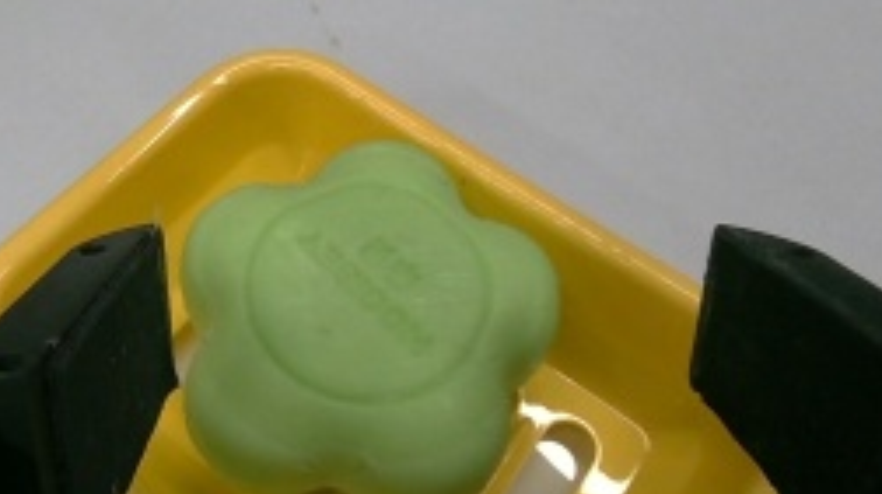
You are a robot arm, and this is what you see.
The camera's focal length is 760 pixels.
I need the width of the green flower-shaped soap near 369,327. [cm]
5.7 cm.
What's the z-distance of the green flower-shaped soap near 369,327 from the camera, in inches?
4.6 in.
